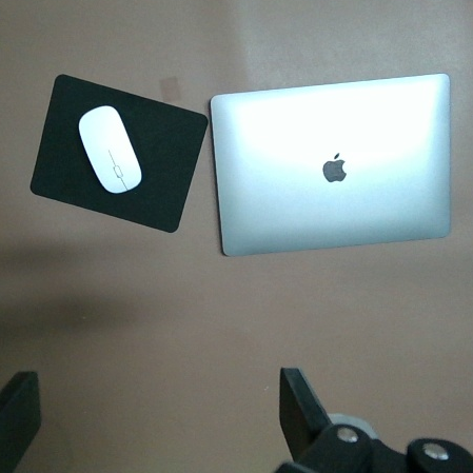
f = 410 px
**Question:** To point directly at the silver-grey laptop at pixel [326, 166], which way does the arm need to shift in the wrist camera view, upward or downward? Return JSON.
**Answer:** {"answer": "up"}

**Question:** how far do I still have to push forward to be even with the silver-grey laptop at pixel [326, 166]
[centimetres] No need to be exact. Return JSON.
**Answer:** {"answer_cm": 38}

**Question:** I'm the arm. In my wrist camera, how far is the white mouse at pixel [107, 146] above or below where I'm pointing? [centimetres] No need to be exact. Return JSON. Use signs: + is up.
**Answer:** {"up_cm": 13}

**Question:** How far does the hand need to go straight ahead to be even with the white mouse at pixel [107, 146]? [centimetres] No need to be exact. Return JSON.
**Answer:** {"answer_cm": 36}

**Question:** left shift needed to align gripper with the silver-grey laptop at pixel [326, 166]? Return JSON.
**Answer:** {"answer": false}

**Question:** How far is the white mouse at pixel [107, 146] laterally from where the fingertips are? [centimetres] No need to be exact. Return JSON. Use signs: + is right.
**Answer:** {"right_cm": -9}

